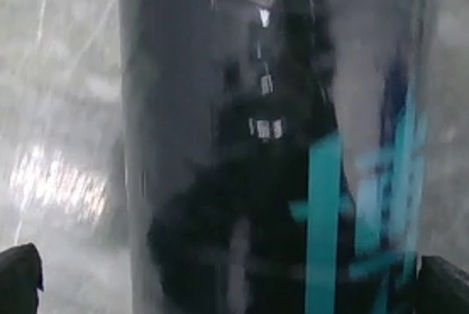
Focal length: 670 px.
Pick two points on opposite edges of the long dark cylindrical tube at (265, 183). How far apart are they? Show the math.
Physical size ≈ 5.8 cm
Edge pixels: (127, 183), (420, 183)
Apparent size = 420 - 127 = 293 px
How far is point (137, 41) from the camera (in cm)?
12.3
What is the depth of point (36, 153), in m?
0.187
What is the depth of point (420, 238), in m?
0.190
